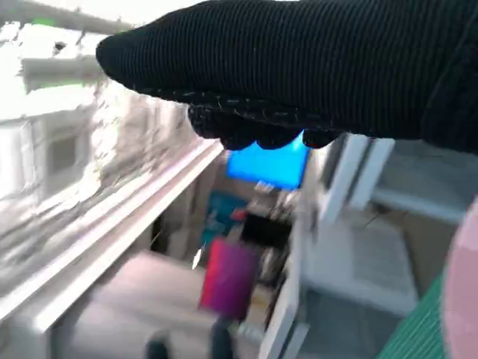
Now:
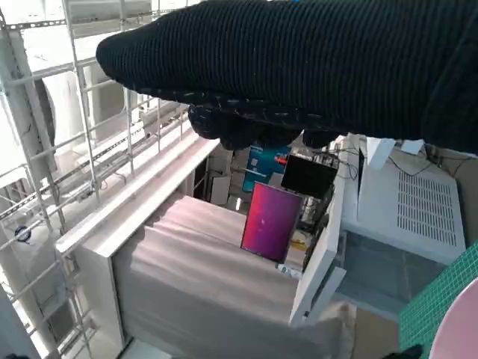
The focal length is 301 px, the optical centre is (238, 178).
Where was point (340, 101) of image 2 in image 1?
on the gripper
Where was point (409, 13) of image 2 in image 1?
on the gripper
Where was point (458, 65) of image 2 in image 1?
on the gripper
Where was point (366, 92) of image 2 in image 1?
on the gripper
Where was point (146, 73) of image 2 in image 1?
on the gripper
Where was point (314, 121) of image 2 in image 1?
on the gripper
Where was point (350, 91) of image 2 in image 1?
on the gripper
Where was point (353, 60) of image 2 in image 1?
on the gripper
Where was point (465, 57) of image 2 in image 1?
on the gripper
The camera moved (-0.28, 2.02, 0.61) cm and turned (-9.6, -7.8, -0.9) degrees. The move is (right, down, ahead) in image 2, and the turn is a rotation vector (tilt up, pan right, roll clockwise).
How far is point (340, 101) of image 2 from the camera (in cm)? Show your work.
Match in image 1: it moves with the camera, so can't triangulate
Depth by eye: about 6.5 cm
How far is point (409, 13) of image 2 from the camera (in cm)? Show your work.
Match in image 1: it moves with the camera, so can't triangulate
Depth by eye: about 5.7 cm
